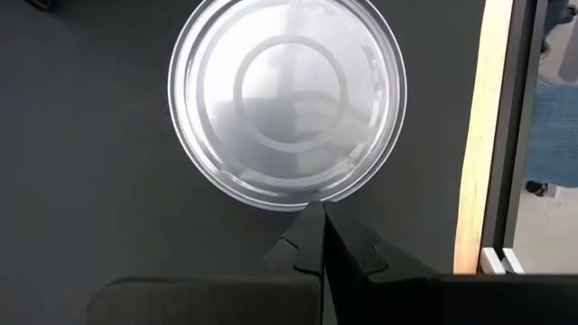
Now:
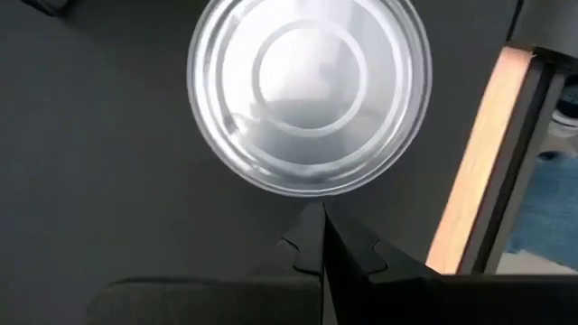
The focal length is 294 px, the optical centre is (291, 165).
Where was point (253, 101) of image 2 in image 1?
[272, 62]
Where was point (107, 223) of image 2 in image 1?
[144, 218]
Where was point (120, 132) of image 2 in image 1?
[139, 121]
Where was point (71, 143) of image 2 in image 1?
[90, 144]
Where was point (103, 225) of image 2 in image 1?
[140, 221]
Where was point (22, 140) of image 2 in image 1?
[35, 150]
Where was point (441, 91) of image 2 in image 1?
[443, 23]
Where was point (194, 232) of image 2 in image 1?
[236, 208]
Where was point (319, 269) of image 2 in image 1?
on the gripper
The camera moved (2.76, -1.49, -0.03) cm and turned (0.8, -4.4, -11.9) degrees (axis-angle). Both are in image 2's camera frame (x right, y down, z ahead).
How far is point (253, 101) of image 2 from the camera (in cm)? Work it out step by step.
Same point in image 1: (272, 62)
Lens distortion: small
With the camera's turn undone = (272, 62) rotated by (-0.8, 4.4, 11.9) degrees = (316, 67)
Disparity in x = 316 - 253 = 63 px
Pixels from centre = 316 - 291 = 25 px
Depth = (focal length · move right - pixels from centre · move ahead) / disparity = (294 · 2.76 - 25 · (-0.03)) / 63 = (811.44 - (-0.75)) / 63 = 812.19 / 63 = 12.9 cm
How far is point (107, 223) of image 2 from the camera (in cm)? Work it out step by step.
Same point in image 1: (144, 218)
Lens distortion: small
With the camera's turn undone = (144, 218) rotated by (-0.8, 4.4, 11.9) degrees = (163, 192)
Disparity in x = 163 - 107 = 56 px
Pixels from centre = 163 - 291 = -128 px
Depth = (focal length · move right - pixels from centre · move ahead) / disparity = (294 · 2.76 - (-128) · (-0.03)) / 56 = (811.44 - 3.84) / 56 = 807.6 / 56 = 14.4 cm
